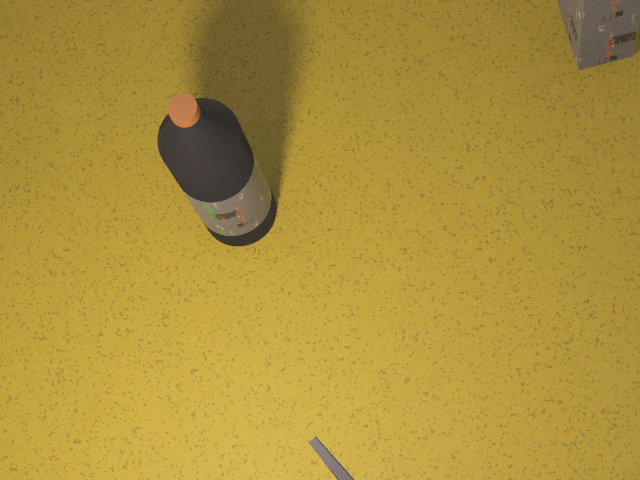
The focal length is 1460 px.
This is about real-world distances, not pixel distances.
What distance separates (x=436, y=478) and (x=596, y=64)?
522mm

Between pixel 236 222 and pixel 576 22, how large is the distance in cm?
44.5

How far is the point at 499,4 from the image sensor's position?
1.768 m

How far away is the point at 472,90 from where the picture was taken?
68.42 inches

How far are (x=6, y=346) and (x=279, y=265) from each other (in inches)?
13.17

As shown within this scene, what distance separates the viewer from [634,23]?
5.380 ft

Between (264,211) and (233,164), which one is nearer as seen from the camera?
(233,164)

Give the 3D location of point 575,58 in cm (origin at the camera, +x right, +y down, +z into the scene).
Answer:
(30.2, -21.4, 172.7)

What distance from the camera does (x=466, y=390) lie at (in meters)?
1.627

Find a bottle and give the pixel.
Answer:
[216, 169]

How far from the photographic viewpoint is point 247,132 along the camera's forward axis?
69.27 inches

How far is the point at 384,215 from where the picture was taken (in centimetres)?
170.4

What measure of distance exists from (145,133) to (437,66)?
14.26 inches

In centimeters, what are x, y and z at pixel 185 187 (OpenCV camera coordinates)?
(-14.2, -5.5, 154.5)

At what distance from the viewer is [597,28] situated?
1.631m

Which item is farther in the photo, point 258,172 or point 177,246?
point 177,246

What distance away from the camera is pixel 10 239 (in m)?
1.757

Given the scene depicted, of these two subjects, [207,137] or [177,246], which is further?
[177,246]
